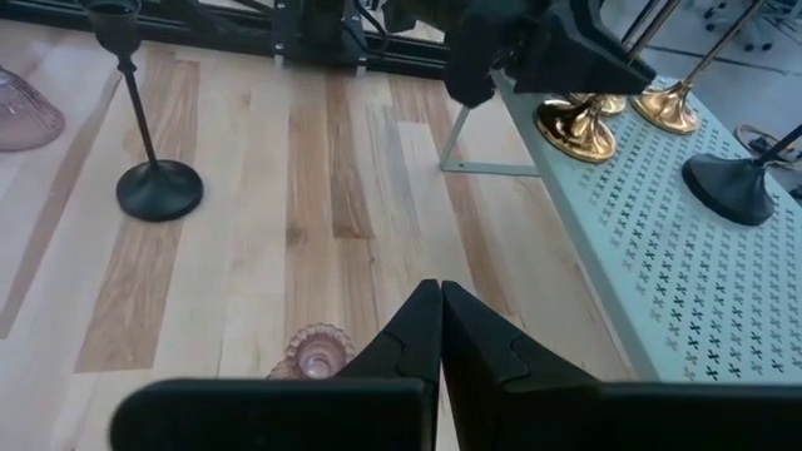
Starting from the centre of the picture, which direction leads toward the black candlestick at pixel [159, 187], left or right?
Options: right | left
left
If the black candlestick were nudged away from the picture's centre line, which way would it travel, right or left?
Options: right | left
left
